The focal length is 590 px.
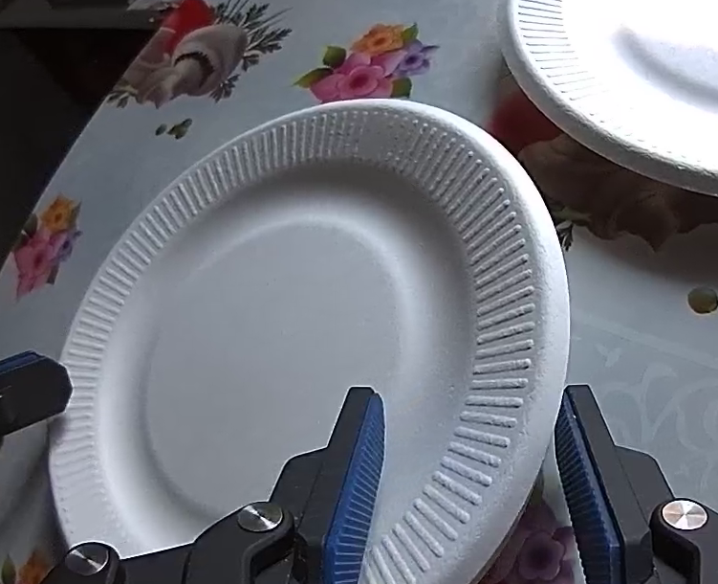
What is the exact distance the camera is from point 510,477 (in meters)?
0.107

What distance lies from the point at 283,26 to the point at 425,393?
0.700 ft

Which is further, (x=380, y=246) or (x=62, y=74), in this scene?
(x=62, y=74)

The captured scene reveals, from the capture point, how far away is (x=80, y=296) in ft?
0.788

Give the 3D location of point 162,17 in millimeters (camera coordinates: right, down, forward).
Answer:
(-151, -193, 380)

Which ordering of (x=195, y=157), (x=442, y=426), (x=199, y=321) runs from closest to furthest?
(x=442, y=426) → (x=199, y=321) → (x=195, y=157)

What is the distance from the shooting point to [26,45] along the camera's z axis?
0.868 m

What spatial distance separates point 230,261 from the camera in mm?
194

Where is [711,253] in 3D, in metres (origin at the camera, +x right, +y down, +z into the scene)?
(0.090, -0.009, 0.131)

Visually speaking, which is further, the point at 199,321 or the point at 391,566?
the point at 199,321

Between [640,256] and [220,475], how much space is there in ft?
0.422

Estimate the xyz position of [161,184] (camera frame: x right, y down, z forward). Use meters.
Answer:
(-0.090, -0.046, 0.250)

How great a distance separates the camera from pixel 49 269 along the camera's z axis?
0.263 m

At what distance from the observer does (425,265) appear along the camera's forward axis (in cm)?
15.3

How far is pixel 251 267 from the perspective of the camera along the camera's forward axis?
0.616 feet

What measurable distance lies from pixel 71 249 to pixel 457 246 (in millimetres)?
202

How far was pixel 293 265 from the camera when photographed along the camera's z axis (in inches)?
7.05

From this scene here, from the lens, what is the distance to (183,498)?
159mm

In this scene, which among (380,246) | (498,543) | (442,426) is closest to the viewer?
(498,543)

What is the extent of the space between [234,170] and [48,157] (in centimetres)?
97.1

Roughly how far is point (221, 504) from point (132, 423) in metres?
0.048

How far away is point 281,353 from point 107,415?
6.9cm

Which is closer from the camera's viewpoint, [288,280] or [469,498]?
[469,498]
